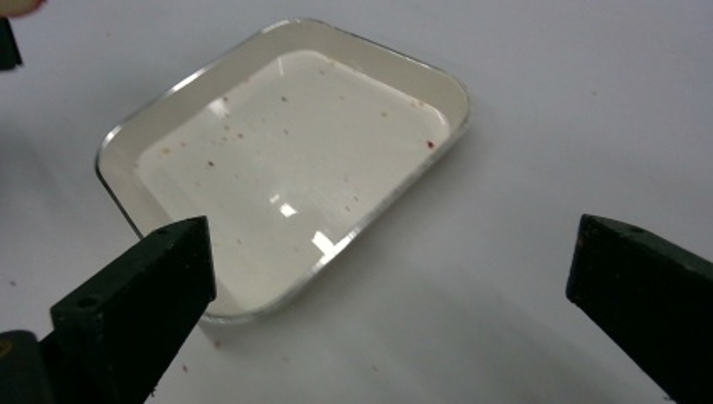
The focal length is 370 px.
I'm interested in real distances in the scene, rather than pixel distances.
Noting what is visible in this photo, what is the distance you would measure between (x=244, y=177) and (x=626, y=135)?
0.175 meters

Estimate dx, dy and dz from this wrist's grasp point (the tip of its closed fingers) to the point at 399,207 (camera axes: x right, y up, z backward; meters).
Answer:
(0.010, 0.004, -0.045)

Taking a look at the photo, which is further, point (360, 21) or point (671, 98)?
point (360, 21)

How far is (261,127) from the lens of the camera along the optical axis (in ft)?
0.655

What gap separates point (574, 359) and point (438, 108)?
120 millimetres

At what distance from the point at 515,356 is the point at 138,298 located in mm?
110

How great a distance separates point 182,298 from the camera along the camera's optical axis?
0.248 feet

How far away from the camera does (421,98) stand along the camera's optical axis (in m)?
0.187

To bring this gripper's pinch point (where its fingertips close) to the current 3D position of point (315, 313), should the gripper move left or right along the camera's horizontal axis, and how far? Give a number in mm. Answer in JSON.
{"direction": "left", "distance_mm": 24}

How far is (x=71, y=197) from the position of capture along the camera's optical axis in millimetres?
200

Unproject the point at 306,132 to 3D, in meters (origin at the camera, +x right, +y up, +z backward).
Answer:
(-0.025, 0.036, -0.191)

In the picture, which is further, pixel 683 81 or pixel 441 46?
pixel 441 46

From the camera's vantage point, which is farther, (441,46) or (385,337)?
(441,46)

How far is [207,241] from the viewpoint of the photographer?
8.7cm

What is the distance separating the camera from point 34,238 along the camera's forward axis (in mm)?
188

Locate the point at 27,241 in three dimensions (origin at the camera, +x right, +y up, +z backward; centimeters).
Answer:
(-16.9, -2.1, -18.7)

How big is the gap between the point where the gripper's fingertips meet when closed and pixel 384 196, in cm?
4.7

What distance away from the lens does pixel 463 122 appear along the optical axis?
0.154 meters

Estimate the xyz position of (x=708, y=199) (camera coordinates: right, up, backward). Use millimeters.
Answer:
(131, 1, -135)

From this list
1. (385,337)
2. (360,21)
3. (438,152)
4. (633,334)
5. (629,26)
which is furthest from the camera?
(360,21)

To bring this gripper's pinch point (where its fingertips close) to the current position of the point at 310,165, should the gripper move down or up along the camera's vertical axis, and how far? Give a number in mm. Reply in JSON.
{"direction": "up", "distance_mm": 24}

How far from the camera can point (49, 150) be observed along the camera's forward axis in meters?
0.230

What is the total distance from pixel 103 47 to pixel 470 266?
334 millimetres

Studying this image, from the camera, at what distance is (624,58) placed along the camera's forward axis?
183mm

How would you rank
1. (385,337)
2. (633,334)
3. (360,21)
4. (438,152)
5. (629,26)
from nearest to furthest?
1. (633,334)
2. (385,337)
3. (438,152)
4. (629,26)
5. (360,21)

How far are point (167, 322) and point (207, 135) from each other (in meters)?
0.154

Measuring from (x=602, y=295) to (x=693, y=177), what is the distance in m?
0.106
